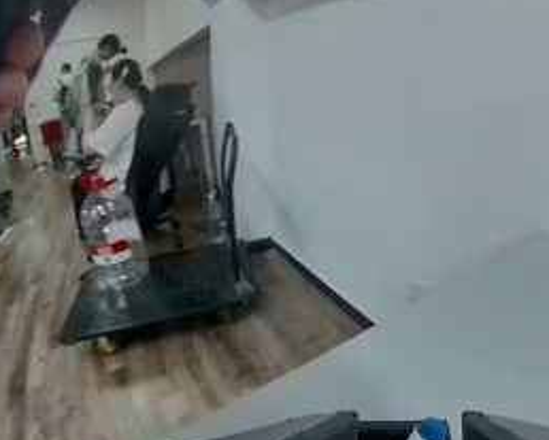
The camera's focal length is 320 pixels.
Operator: Would the surface at x=215, y=30 be farther from the viewpoint than the surface at x=488, y=35?
Robot: yes
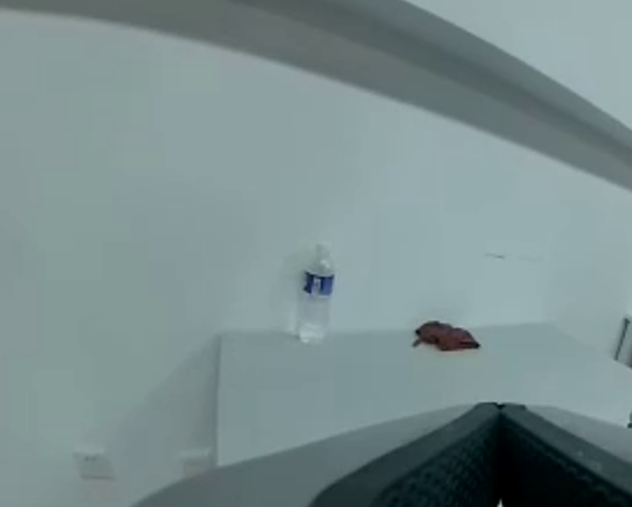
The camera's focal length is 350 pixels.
Operator: Would the surface at x=168, y=140 be farther from the viewpoint than the surface at x=556, y=261?
Robot: no
